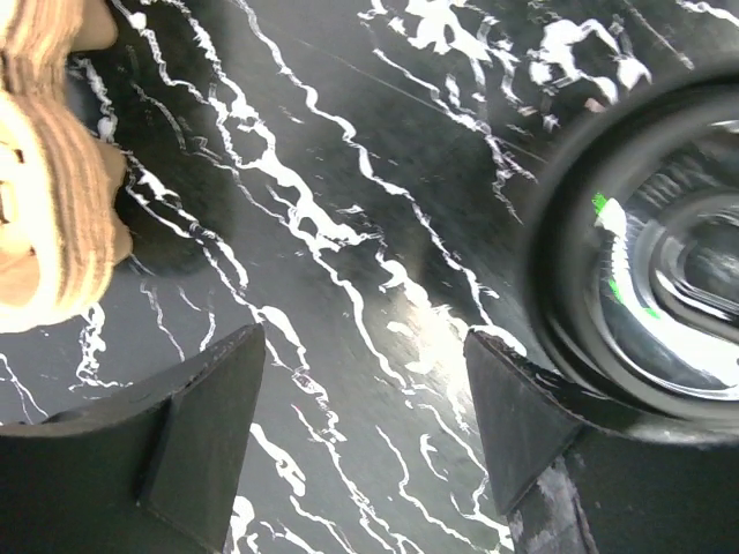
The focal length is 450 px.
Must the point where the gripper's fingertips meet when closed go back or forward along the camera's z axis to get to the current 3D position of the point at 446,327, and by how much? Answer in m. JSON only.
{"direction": "forward", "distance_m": 0.070}

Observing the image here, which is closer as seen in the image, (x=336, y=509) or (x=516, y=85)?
(x=516, y=85)

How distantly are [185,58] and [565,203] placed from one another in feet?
0.634

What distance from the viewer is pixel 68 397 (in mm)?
291

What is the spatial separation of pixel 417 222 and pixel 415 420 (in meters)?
0.104

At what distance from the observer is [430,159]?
203mm

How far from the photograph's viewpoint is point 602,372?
207 mm

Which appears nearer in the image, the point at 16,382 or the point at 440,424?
the point at 440,424

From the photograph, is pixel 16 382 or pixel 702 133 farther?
pixel 16 382

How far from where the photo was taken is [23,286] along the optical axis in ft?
0.676

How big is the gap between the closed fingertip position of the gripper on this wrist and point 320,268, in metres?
0.086

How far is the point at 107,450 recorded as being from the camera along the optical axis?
0.061 m

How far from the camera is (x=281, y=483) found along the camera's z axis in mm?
266

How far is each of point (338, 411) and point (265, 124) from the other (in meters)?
0.154

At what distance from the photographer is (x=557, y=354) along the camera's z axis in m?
0.210

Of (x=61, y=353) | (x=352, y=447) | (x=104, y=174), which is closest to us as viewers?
(x=104, y=174)

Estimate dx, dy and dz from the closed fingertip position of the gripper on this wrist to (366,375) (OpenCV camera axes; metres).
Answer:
(0.000, 0.030, 0.087)

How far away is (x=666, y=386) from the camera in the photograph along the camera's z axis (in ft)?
0.661

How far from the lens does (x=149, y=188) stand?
0.791 feet

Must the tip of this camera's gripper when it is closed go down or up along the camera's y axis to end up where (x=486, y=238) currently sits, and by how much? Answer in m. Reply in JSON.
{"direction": "up", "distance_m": 0.039}

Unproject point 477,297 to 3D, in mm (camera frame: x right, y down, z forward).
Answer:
(50, 8, 213)

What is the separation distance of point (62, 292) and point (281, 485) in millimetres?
160

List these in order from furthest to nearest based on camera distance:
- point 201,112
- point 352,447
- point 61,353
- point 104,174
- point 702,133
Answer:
point 61,353 > point 352,447 > point 201,112 > point 104,174 > point 702,133

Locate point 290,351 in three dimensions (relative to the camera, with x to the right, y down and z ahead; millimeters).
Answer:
(-44, 38, 244)

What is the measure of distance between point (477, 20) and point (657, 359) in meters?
0.167

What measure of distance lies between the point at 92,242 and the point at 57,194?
0.084 ft

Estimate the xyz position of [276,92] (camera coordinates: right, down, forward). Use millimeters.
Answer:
(-45, -89, 213)
